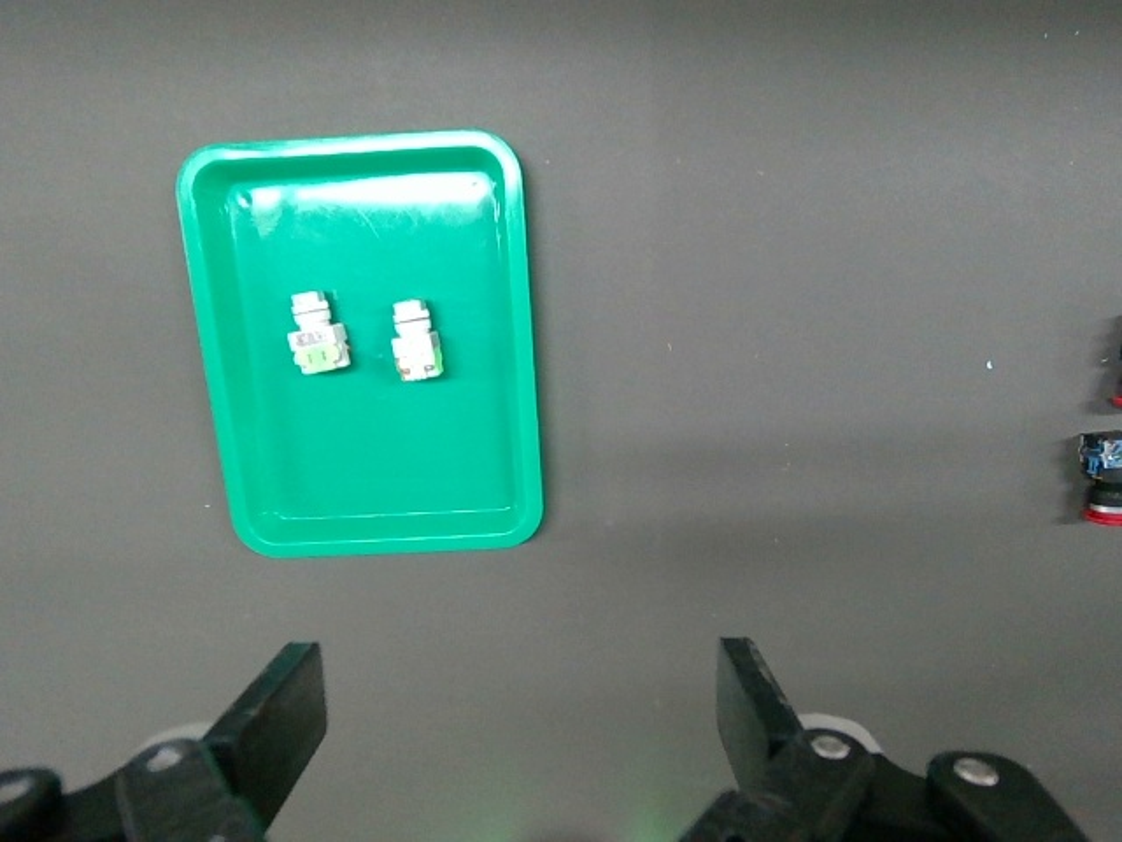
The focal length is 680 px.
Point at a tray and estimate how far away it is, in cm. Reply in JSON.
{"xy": [353, 460], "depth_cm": 58.7}
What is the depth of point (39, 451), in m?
0.589
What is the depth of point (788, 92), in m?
0.518
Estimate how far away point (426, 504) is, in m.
0.595
